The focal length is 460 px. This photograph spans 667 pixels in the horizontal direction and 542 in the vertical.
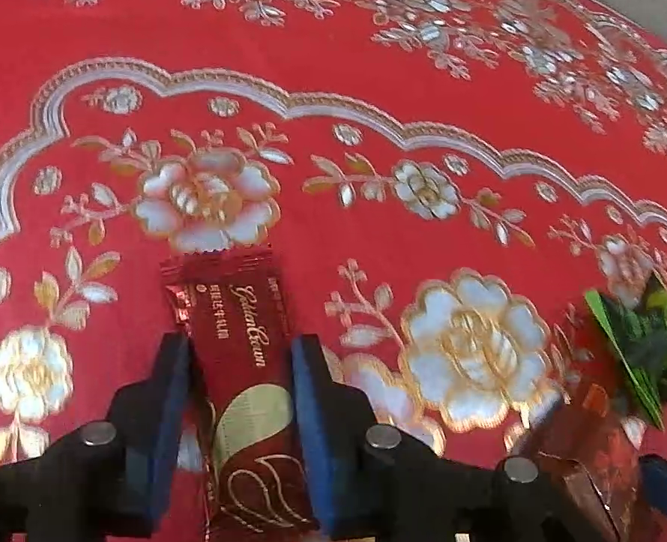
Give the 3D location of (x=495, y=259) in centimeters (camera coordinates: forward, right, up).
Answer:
(17.3, 6.4, 0.4)

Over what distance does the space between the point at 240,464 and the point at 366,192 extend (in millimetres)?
108

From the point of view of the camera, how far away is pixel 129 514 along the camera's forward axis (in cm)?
6.2

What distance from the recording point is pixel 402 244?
16.4 cm

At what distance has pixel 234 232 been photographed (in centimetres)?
14.8

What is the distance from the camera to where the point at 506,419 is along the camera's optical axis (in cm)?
14.4

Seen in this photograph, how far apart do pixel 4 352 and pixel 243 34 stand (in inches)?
6.95

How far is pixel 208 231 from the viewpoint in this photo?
0.146 m

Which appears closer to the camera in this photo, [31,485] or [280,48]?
[31,485]

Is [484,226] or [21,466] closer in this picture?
[21,466]

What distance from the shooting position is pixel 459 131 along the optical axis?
0.665ft

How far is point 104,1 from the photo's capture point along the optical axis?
19.3 cm

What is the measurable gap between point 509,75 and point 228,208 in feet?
0.634

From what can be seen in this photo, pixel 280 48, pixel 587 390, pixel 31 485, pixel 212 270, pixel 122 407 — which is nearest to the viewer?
pixel 31 485

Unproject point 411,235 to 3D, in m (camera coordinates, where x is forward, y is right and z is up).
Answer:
(0.167, 0.029, 0.013)

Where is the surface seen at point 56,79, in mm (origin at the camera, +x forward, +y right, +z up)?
(160, -117, 83)

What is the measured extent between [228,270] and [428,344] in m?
0.069

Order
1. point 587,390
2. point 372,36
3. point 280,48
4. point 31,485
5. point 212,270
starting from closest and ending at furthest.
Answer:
point 31,485
point 212,270
point 587,390
point 280,48
point 372,36

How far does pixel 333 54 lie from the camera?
0.208m

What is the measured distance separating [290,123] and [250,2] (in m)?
0.096

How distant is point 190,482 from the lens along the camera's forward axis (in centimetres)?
11.1

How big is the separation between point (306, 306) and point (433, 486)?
0.266 ft

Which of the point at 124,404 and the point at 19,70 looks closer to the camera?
the point at 124,404
